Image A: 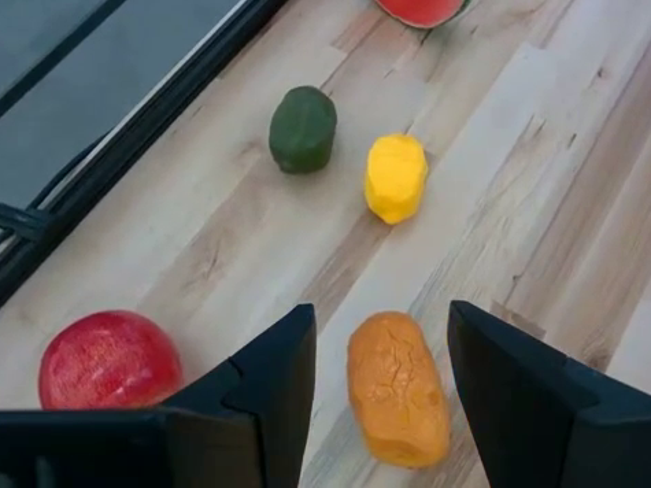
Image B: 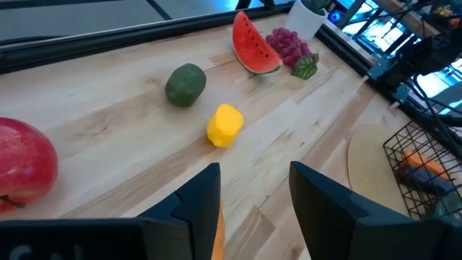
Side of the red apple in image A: left.
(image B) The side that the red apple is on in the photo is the left.
